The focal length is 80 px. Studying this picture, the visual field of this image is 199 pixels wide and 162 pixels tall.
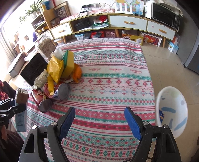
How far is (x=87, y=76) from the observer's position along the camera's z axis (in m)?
0.24

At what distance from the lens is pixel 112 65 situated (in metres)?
0.25

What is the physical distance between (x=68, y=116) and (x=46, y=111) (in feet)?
0.59

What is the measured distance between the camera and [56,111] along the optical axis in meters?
0.20

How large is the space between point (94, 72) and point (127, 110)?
0.18 m

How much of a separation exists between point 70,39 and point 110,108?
1.49 m

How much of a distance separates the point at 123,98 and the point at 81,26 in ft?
3.67

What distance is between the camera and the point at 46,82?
0.20 metres

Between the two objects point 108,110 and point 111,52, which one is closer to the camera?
point 108,110

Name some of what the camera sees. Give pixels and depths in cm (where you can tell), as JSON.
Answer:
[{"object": "white bin", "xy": [173, 112]}, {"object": "sideboard", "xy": [124, 23], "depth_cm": 66.7}]

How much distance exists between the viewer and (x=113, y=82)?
220 millimetres

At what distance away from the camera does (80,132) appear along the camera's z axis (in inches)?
6.41

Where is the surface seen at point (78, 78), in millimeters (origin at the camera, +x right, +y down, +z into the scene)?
(-68, -28, 232)

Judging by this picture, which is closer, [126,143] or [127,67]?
[126,143]

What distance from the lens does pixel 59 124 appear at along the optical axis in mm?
70

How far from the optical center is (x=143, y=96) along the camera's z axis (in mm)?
191

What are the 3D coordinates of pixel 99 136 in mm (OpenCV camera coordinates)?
(-2, 113, 154)

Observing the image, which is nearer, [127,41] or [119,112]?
[119,112]
